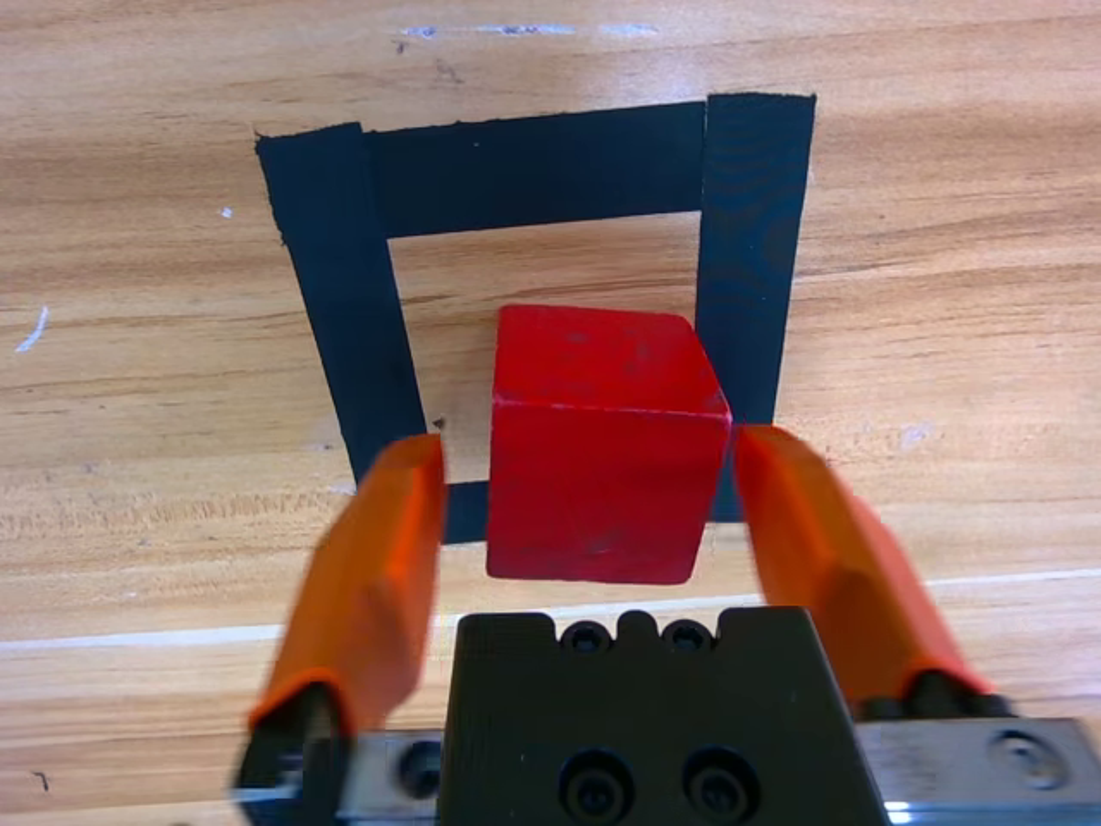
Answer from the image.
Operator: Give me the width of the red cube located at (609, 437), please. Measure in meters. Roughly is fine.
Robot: 0.04m
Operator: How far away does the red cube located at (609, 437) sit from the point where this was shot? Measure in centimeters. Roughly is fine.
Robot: It's about 11cm away.
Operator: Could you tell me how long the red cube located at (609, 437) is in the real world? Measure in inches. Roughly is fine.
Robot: Best guess, 2in.
